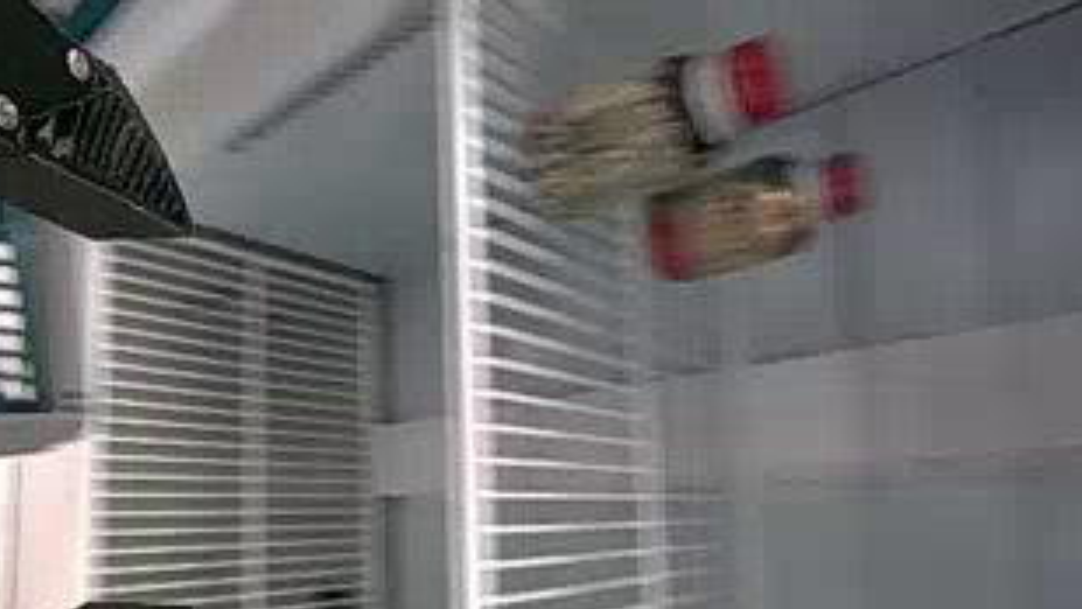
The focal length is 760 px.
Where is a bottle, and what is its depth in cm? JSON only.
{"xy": [737, 218], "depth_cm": 47.1}
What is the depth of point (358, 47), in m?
0.498
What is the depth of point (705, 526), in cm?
61.6
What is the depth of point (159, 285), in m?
0.765
